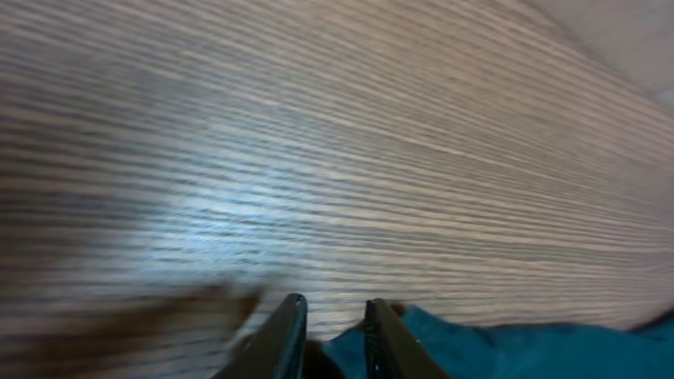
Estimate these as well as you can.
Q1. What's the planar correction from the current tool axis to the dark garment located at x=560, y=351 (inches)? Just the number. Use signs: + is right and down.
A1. 5.4, 4.3

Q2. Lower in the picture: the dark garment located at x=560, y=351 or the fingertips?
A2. the dark garment located at x=560, y=351

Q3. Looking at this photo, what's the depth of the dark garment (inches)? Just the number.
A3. 8.2

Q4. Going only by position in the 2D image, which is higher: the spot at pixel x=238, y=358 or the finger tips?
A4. the finger tips

